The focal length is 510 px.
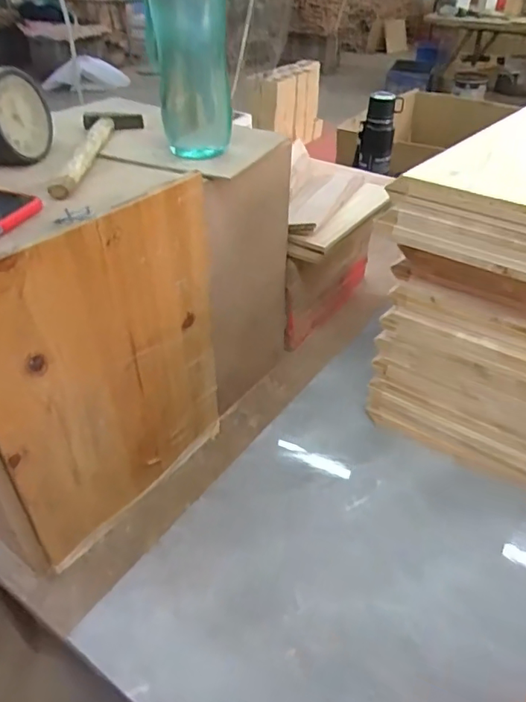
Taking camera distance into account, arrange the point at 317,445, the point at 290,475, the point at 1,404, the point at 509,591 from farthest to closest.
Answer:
the point at 317,445 → the point at 290,475 → the point at 509,591 → the point at 1,404

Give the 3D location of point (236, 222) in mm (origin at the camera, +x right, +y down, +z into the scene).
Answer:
(-31, -151, 604)

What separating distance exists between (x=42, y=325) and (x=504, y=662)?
0.553m

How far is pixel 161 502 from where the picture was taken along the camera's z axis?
0.650 metres

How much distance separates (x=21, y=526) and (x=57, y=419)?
5.11 inches

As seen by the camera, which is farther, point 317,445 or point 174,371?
point 317,445

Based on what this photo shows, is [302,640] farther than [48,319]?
Yes

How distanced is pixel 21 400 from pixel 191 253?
229 mm

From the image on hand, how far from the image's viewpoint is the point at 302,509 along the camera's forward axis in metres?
0.641

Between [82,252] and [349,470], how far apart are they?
1.468 feet

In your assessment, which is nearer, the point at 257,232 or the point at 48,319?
the point at 48,319

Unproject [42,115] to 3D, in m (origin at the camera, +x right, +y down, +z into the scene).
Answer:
(-0.252, -0.269, 0.586)

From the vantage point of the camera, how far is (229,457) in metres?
0.743

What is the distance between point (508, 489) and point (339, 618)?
0.306 metres

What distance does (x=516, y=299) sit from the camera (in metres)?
0.572

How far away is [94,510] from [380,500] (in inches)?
13.57

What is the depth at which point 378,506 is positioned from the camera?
632 mm

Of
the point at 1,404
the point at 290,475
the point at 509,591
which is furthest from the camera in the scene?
the point at 290,475

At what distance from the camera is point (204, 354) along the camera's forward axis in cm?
65.9

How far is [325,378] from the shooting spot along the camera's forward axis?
2.681ft

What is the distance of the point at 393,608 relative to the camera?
21.49 inches

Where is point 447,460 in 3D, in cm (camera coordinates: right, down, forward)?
(24.8, 14.8, 69.1)

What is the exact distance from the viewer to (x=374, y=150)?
1249mm
